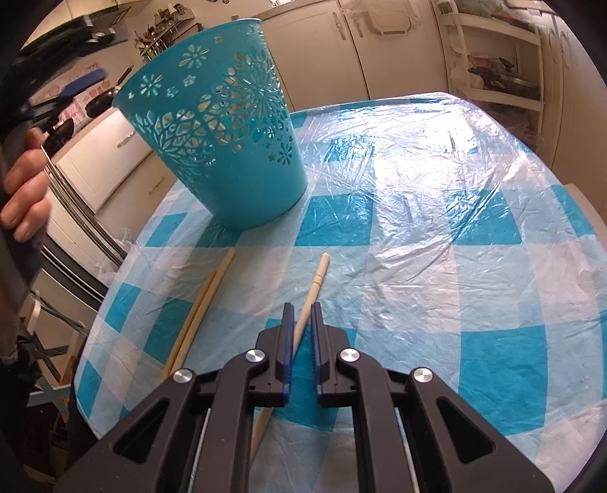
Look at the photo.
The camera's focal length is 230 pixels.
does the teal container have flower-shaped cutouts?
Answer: yes, it does
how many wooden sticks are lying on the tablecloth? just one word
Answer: three
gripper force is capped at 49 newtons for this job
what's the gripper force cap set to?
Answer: 49 newtons
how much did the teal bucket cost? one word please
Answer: unknown
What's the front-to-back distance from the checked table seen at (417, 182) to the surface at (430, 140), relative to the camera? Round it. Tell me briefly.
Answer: It's 1 inch deeper.
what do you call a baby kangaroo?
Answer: a joey
